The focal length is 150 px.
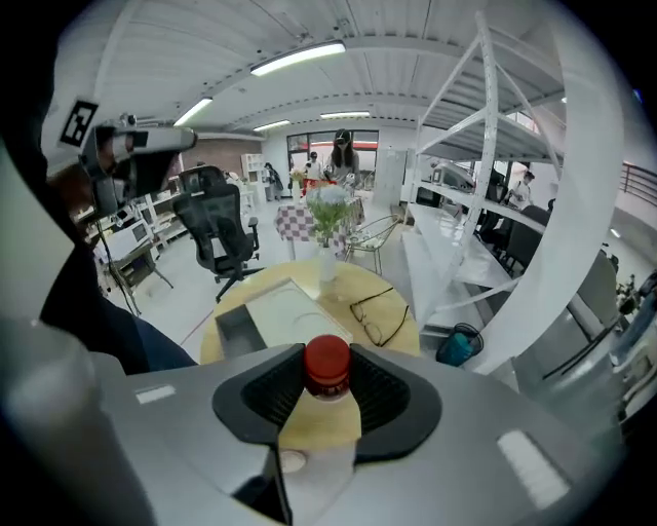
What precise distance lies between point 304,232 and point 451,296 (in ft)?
4.846

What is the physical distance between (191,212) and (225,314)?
1.006 meters

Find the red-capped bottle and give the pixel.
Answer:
(329, 361)

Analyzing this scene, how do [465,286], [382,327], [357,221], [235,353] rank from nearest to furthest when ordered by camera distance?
[235,353] < [382,327] < [465,286] < [357,221]

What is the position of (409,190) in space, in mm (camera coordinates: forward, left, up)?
(4207, -2505, 2366)

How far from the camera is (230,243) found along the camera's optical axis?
1105 mm

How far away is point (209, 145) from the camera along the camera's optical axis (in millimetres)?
3134

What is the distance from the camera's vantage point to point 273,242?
8.203ft

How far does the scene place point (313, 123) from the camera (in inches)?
151.43

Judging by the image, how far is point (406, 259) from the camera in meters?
2.054

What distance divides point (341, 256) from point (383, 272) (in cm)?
69.9

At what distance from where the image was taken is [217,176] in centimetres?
80.8

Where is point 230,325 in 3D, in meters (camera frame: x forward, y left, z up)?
(0.346, 0.251, -0.149)

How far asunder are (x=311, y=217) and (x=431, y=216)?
59.74 inches

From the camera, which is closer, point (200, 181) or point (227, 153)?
point (200, 181)

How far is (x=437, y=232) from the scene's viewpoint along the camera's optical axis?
126.4cm

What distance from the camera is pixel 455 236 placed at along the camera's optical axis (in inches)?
47.47

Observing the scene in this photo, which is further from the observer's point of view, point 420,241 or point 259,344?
point 420,241
